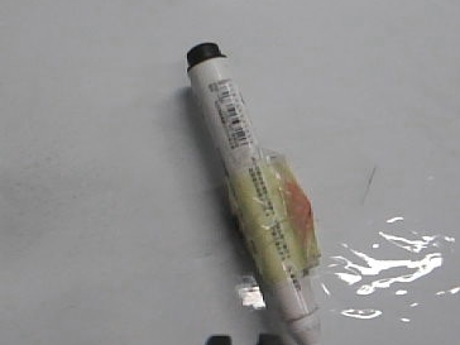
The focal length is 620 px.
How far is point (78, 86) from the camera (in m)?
0.249
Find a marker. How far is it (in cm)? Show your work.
Position in the image: (272, 209)
Edges: (204, 43), (319, 325)
Size in the image = √((319 − 204)² + (325 − 43)²) = 305 px
True size ≈ 11.0 cm
Distance = focal length × true size ÷ size in the image = 620 × 11.0 ÷ 305 = 22.4 cm
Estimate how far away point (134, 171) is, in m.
0.248
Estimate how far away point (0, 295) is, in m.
0.241
